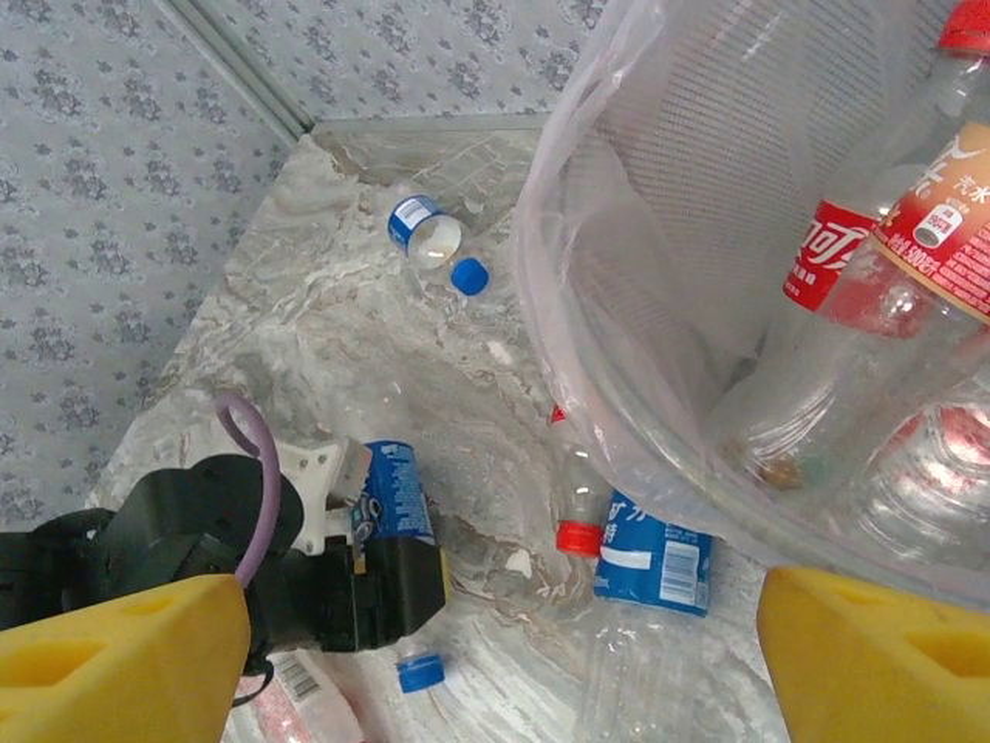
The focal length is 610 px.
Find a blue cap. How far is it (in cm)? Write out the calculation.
Pixel: (421, 672)
Edge pixels: (400, 679), (441, 665)
Size in pixels = sqrt((441 - 400)^2 + (679 - 665)^2) = 43 px
Real size: about 2.9 cm
Distance = focal length * real size / size in pixels = 610 * 2.9 / 43 = 41.1 cm
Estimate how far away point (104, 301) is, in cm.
70.2
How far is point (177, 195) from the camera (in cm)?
74.9
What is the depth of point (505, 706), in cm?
40.0
